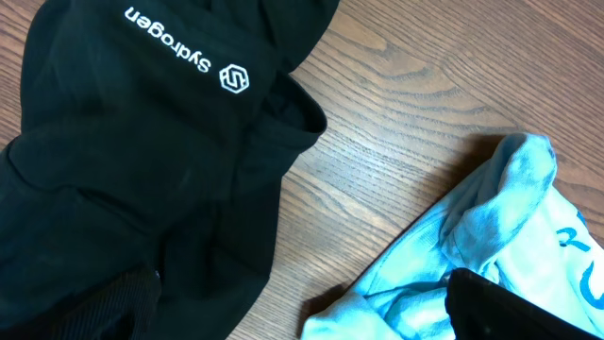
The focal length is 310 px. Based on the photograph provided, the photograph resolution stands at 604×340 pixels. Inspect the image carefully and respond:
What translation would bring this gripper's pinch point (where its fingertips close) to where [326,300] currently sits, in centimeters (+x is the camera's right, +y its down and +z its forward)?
(2.0, 7.3, 15.7)

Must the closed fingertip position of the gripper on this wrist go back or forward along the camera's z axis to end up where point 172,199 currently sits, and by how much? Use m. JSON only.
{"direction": "forward", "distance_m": 0.097}

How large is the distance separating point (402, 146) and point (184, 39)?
0.18 metres

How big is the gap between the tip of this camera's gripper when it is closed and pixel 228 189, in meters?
0.13

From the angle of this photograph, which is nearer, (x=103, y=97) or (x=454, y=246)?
(x=103, y=97)

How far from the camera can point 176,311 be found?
0.687 ft

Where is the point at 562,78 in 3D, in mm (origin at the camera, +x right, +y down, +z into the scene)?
(223, -79, 261)

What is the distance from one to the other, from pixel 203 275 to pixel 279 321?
0.08 m

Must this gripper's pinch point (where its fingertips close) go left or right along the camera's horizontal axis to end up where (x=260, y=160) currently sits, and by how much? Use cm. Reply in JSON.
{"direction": "left", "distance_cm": 2.9}

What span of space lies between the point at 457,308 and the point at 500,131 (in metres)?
0.22

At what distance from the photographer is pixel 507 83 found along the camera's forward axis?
0.842ft

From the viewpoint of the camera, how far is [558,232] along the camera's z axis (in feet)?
0.80

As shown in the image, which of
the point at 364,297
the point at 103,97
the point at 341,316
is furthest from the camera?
the point at 364,297

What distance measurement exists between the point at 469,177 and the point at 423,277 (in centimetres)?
8.9

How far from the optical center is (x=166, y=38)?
181 millimetres

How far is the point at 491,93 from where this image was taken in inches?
10.07

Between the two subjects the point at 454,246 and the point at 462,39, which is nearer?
the point at 454,246

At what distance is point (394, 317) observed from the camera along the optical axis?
0.766ft

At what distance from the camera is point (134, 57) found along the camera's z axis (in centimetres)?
17.3

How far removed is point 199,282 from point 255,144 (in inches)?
4.11

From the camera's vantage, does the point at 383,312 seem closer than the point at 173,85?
No

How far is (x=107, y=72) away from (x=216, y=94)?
0.196 feet

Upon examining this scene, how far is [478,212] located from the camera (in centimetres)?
20.1

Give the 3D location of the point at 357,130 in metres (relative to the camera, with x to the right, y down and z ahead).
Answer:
(0.043, -0.032, 0.247)

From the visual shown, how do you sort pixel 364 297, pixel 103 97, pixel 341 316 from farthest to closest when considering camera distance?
pixel 364 297, pixel 341 316, pixel 103 97

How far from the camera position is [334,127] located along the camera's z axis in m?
0.24

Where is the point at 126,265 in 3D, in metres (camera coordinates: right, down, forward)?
(-0.116, 0.062, 0.200)
